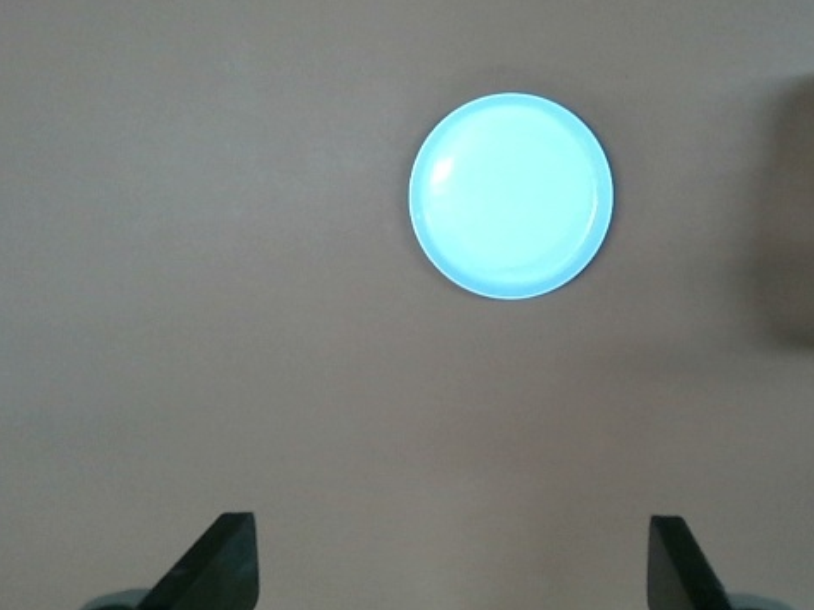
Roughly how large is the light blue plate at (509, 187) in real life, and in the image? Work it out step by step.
Actual size ≈ 18.5 cm
Opposite edges: (511, 95), (511, 299)
Size in pixels = 299 - 95 = 204 px
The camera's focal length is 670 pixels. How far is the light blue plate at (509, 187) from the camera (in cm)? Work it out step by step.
Distance = focal length · actual size / size in pixels = 670 · 18.5 / 204 = 60.8 cm
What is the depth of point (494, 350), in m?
0.646
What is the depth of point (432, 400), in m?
0.655
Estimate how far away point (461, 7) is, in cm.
59.9
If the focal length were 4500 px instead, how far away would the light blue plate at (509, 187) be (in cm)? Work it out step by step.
Distance = focal length · actual size / size in pixels = 4500 · 18.5 / 204 = 408.1 cm
